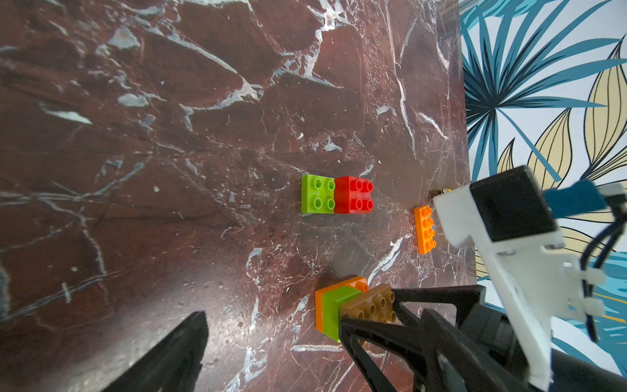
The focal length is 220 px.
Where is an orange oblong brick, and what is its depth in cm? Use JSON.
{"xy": [423, 213], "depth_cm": 32.8}
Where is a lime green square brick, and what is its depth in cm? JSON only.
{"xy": [316, 199], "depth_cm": 19.3}
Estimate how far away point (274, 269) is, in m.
0.176
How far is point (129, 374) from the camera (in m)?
0.062
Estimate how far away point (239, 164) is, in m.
0.161
